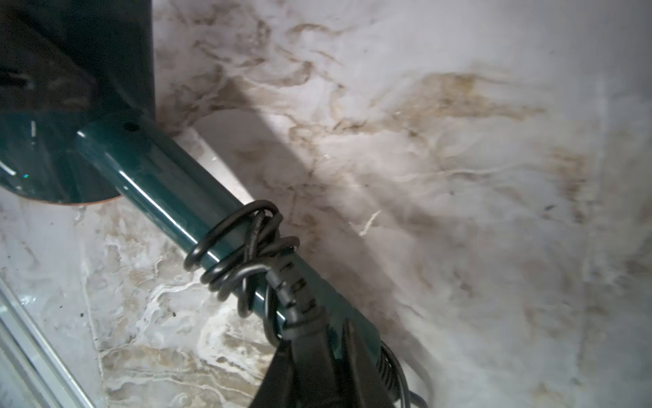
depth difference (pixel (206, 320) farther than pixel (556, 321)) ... 2 inches
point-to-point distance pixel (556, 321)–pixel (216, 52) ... 9 inches
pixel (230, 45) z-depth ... 6 inches
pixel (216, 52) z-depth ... 6 inches
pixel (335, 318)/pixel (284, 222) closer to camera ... pixel (335, 318)
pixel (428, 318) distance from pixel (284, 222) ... 4 inches
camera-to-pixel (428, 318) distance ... 5 inches
